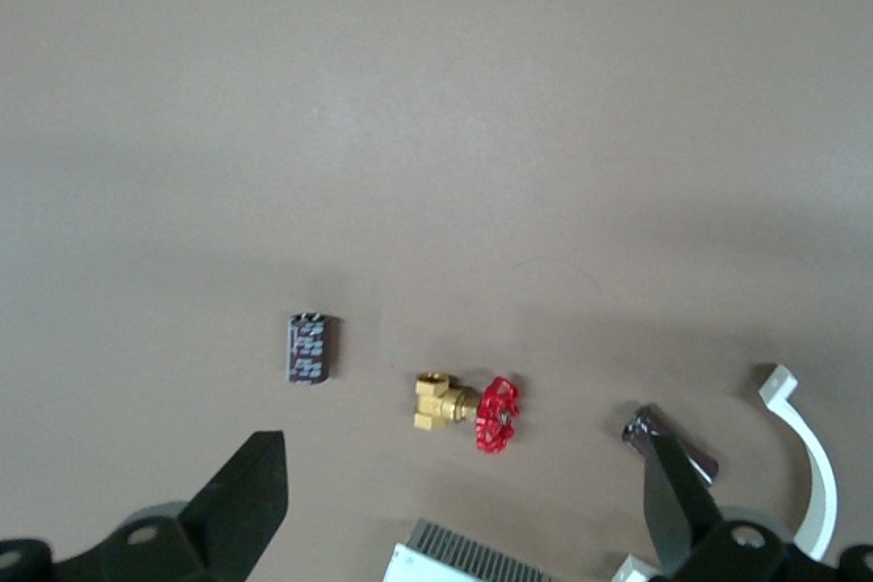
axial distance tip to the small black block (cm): 26.7
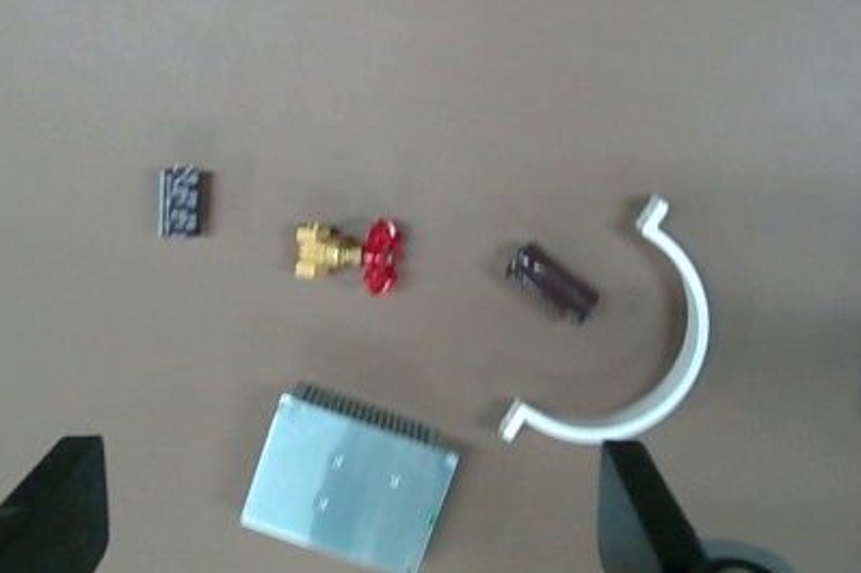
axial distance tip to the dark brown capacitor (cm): 40.9
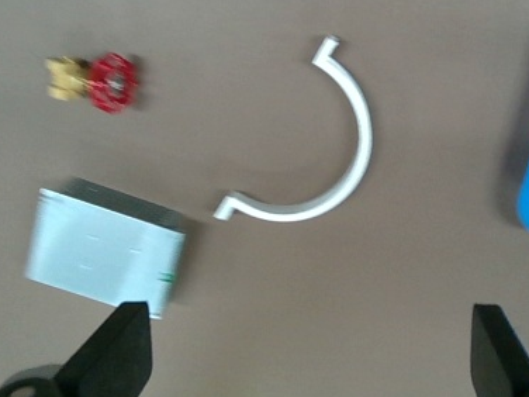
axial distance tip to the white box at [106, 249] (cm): 33.6
